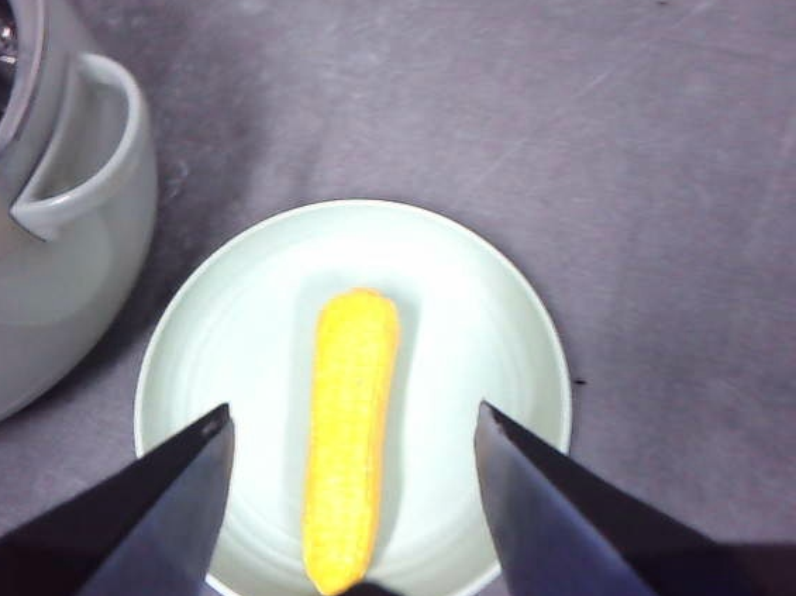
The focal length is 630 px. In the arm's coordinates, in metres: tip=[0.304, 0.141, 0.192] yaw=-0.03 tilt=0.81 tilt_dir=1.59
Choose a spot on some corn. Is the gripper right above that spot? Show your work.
Corn: pixel (359, 320)
Spot straight below the gripper: (370, 504)
Offset right in the picture ≈ -0.004 m
Offset up in the picture ≈ 0.079 m
Picture right, in the arm's axes = (cos(yaw), sin(yaw)) = (cos(-0.03), sin(-0.03)) = (1.000, -0.030)
Picture up, in the arm's axes = (-sin(yaw), cos(yaw)) = (0.030, 1.000)
Move = offset right * picture right + offset up * picture up = -0.004 * (1.000, -0.030) + 0.079 * (0.030, 1.000) = (-0.002, 0.079) m
Goal = tip + move = (0.304, 0.141) + (-0.002, 0.079) = (0.302, 0.220) m
Length of the move = sqrt((-0.002)^2 + 0.079^2) = 0.079 m
Lined up (within 0.02 m)? 0.079 >= 0.02, so no
